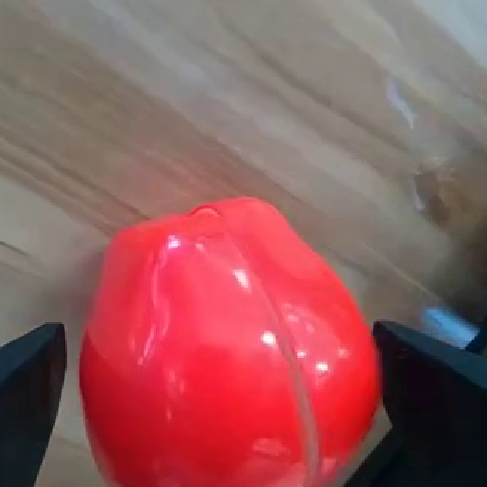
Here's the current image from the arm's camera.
The red round fruit lies at roughly 7.8 cm from the camera.
